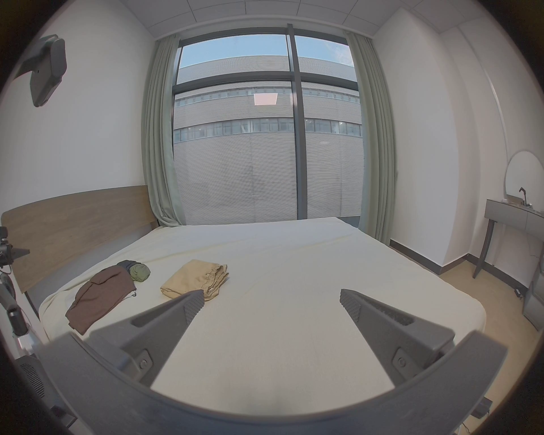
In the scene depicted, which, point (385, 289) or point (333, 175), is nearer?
point (385, 289)

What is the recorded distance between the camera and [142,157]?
3.784 feet

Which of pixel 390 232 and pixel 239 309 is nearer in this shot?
pixel 239 309

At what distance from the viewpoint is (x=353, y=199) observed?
60.14 inches

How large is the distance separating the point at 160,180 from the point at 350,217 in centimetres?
208.6

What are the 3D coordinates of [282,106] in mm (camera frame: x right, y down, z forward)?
(120, -1209, 1356)

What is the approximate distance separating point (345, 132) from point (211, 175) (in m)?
1.540

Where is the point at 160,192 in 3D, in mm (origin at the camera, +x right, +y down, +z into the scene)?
(-1113, -258, 1255)

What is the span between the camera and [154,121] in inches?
42.12

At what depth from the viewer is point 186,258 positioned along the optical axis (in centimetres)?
76.3

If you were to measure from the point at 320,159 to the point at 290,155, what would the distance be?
0.326 meters

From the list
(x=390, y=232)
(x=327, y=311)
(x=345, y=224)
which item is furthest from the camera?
(x=390, y=232)

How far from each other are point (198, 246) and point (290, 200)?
41.42 inches

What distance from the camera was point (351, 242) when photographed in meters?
0.879

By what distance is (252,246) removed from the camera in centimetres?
91.0

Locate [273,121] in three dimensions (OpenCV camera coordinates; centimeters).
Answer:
(2.7, -103.2, 138.9)

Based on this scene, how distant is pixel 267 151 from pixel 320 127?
0.636 metres

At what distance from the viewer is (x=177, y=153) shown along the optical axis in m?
1.369

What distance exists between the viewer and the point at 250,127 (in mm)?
1389

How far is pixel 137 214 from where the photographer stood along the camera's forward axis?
1.085 metres

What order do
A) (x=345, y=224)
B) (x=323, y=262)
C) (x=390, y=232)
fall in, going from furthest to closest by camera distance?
(x=390, y=232), (x=345, y=224), (x=323, y=262)

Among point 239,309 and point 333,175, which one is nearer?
point 239,309

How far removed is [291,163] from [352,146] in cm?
73.0
